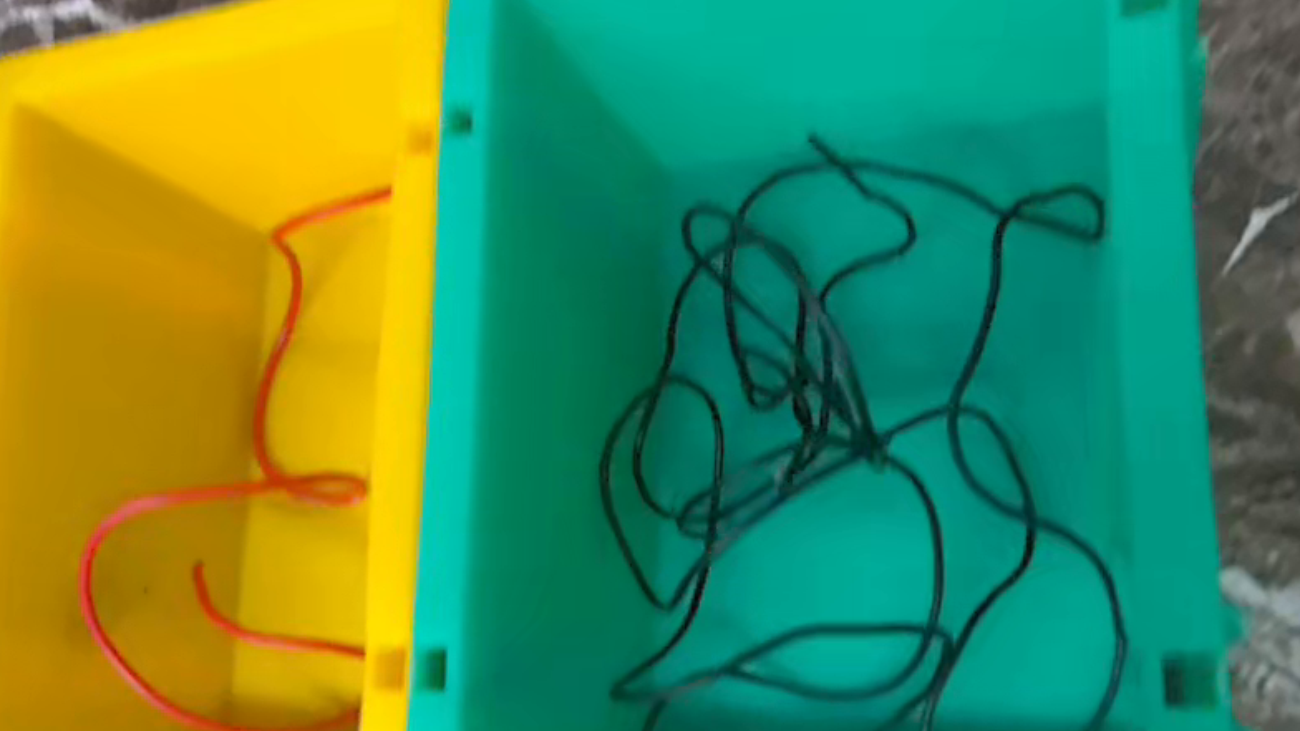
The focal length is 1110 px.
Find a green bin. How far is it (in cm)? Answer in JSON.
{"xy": [1169, 370], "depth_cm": 14.7}
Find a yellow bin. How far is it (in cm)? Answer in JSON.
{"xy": [153, 75], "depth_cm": 23.2}
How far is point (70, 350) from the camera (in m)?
0.254
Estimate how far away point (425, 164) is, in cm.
19.8
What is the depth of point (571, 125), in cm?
22.2
